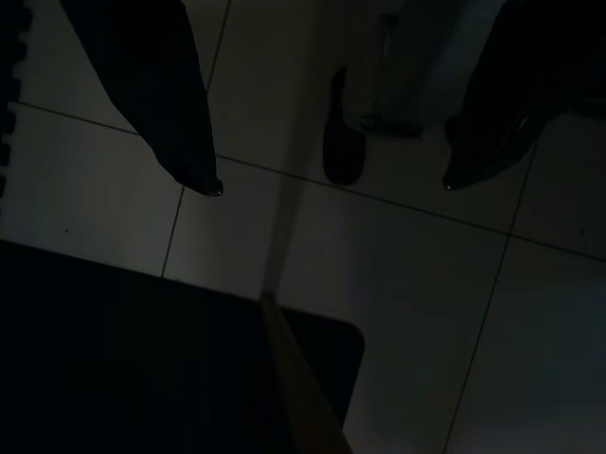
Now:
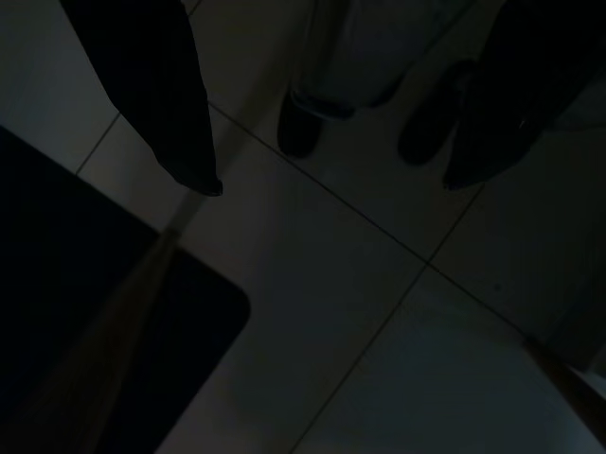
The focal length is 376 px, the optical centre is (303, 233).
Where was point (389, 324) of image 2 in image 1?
[493, 302]
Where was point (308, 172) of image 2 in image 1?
[370, 194]
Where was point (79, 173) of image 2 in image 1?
[164, 274]
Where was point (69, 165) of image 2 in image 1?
[153, 270]
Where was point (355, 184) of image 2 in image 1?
[417, 188]
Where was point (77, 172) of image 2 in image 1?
[162, 274]
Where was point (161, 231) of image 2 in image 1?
[258, 298]
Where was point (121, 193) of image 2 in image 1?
[208, 277]
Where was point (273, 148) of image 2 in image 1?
[329, 184]
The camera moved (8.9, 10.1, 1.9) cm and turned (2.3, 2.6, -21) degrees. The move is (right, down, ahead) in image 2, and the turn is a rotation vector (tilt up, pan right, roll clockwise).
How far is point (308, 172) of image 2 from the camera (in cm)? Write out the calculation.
Match in image 1: (370, 194)
Lens distortion: small
Corrected for the turn = (370, 194) rotated by (-2.3, -2.6, 21) degrees = (359, 232)
Shift in y = 232 - 172 = 60 px
Pixels from centre = 232 - 233 = -1 px
Depth = (focal length * move down - pixels from centre * move ahead) / shift = (376 * 10.1 - (-1) * 1.9) / 60 = (3797.6 - (-1.9)) / 60 = 3799.5 / 60 = 63.3 cm
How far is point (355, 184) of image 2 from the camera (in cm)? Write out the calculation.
Match in image 1: (417, 188)
Lens distortion: small
Corrected for the turn = (417, 188) rotated by (-2.3, -2.6, 21) degrees = (404, 243)
Shift in y = 243 - 184 = 59 px
Pixels from centre = 243 - 233 = 10 px
Depth = (focal length * move down - pixels from centre * move ahead) / shift = (376 * 10.1 - 10 * 1.9) / 59 = (3797.6 - 19) / 59 = 3778.6 / 59 = 64.0 cm
